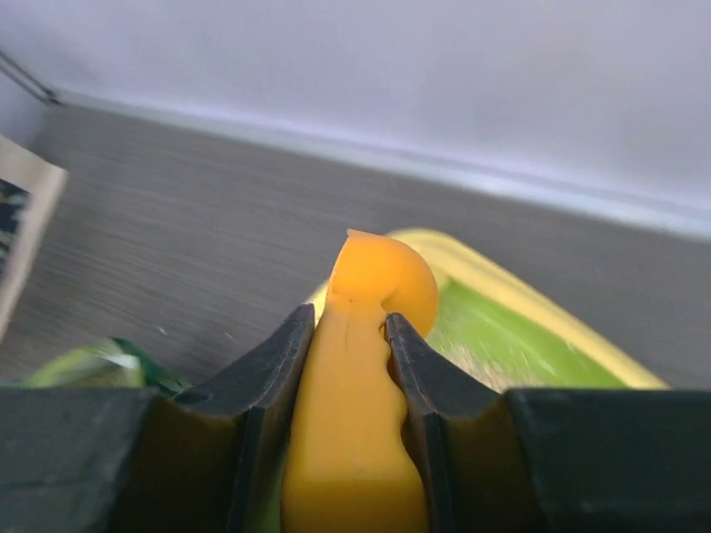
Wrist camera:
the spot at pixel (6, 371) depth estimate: 0.58 meters
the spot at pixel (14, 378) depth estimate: 0.58 meters
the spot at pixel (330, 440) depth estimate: 0.08 meters
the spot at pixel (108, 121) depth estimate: 0.71 meters
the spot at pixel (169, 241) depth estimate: 0.59 meters
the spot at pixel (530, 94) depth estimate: 0.39 meters
